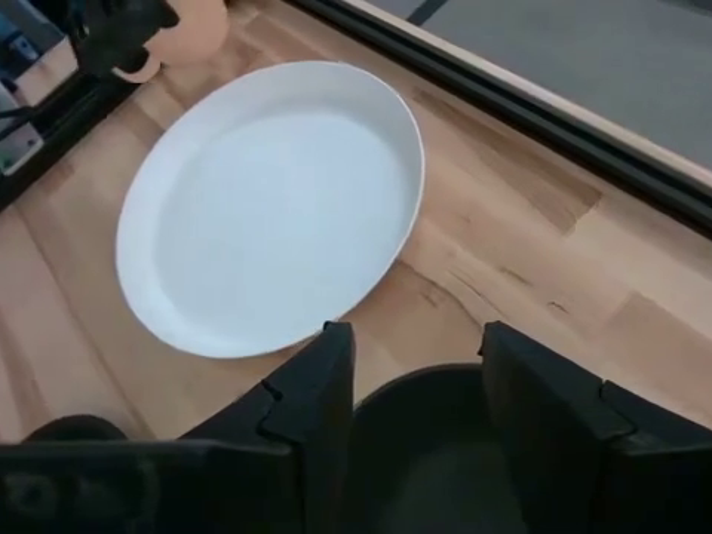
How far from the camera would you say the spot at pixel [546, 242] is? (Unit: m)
About 0.317 m
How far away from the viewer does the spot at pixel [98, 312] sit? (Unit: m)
About 0.422 m
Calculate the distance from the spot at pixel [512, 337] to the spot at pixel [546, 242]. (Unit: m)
About 0.245 m
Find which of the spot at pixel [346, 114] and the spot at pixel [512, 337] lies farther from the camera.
The spot at pixel [346, 114]
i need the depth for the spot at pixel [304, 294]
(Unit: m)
About 0.362 m
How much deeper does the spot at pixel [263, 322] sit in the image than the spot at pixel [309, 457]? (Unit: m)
About 0.301 m
